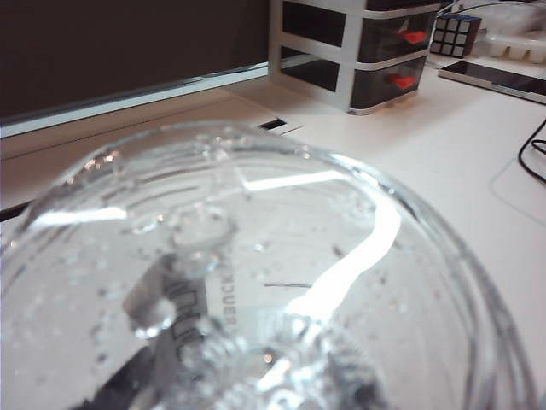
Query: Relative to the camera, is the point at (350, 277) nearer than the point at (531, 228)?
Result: Yes
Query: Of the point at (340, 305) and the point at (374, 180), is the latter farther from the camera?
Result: Yes
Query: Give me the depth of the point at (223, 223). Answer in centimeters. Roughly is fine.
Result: About 27 centimetres
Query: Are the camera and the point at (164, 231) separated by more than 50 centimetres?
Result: No
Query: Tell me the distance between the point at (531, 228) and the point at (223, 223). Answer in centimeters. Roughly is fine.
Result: About 22 centimetres
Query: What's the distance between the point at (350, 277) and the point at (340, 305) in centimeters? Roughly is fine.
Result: About 2 centimetres
